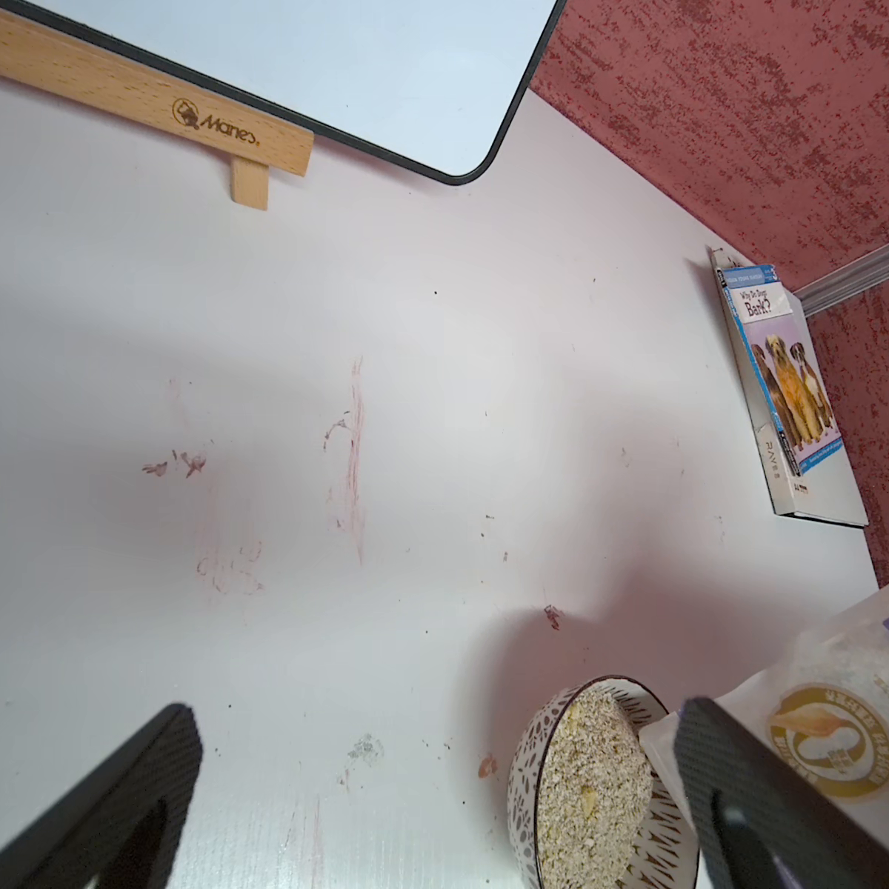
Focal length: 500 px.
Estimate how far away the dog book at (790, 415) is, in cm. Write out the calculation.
Physical size ~ 28.8 cm
Edges: (745, 265), (822, 519)
Size in pixels = sqrt((822 - 745)**2 + (519 - 265)**2) = 265 px
Distance = focal length * physical size / size in pixels = 500 * 28.8 / 265 = 54.3 cm
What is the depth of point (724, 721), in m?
0.08
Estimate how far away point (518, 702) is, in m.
0.29
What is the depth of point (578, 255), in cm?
46.1
